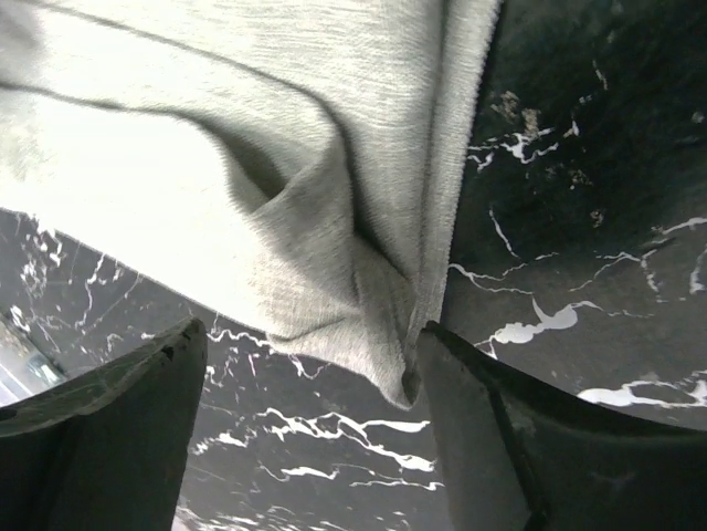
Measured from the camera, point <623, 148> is eleven centimetres away.
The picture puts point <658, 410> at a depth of fifteen centimetres.
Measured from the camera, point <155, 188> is eighteen centimetres away.
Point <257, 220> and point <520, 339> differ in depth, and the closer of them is point <257, 220>.
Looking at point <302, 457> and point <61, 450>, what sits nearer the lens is point <61, 450>.
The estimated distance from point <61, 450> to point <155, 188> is thirteen centimetres.
